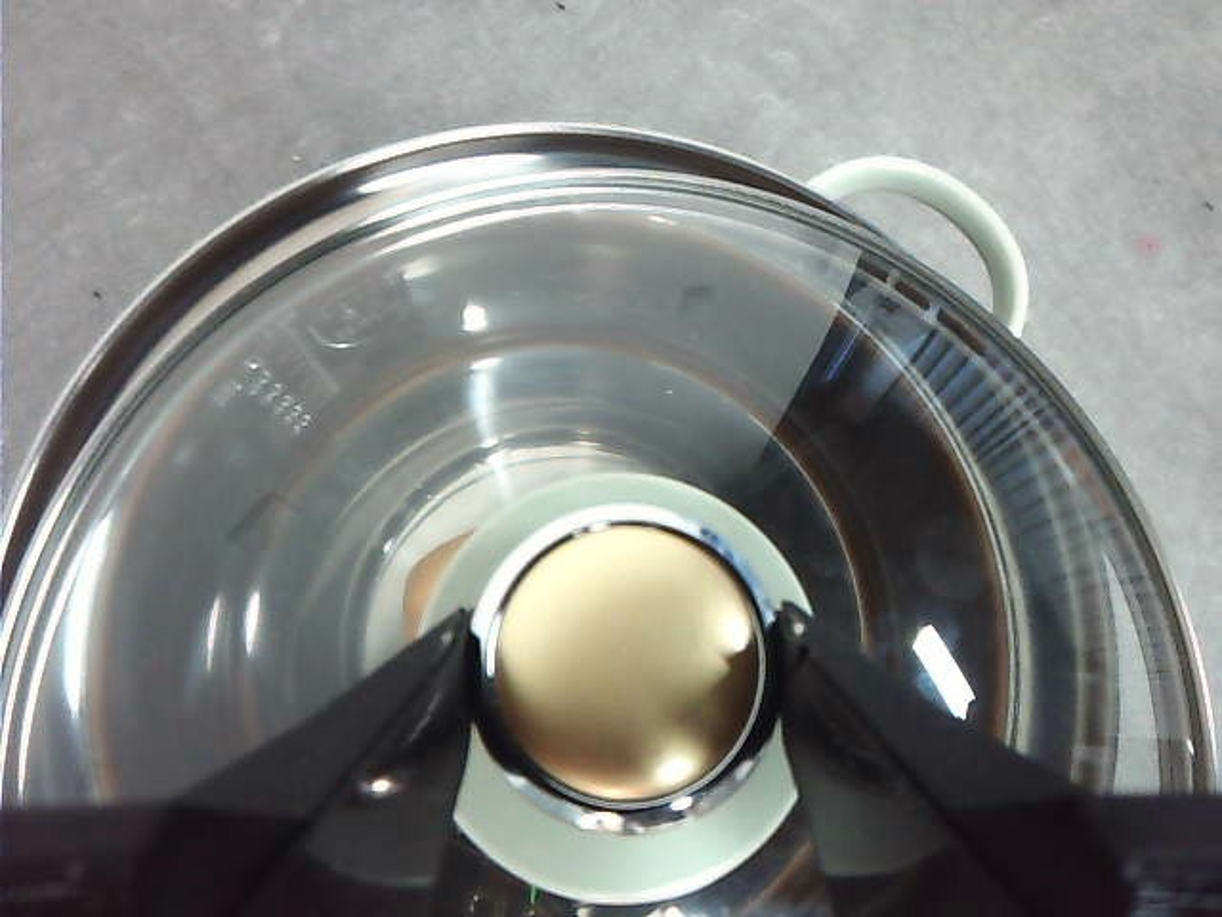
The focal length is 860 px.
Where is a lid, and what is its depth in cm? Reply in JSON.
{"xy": [461, 323], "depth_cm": 18.7}
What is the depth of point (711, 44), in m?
0.38
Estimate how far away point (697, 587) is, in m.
0.12
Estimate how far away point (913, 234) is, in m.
0.37
